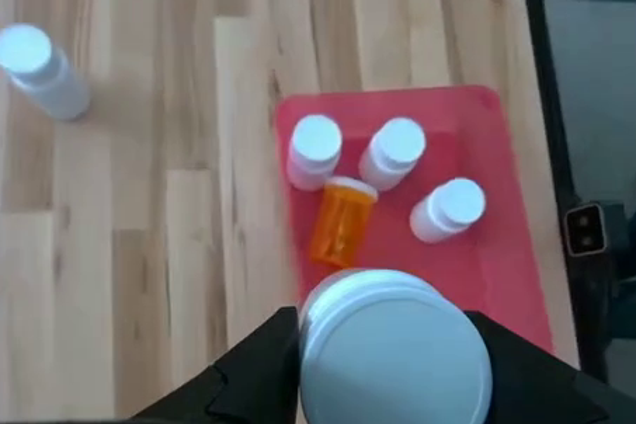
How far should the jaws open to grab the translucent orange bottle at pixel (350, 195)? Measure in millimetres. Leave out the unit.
40

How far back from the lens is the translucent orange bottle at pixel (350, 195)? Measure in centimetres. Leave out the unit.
36.5

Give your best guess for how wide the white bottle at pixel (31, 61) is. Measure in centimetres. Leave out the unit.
4.1

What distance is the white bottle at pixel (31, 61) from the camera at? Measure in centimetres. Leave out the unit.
30.7

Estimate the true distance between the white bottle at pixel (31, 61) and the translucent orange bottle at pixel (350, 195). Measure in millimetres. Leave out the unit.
241

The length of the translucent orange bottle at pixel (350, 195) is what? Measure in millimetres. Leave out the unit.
68

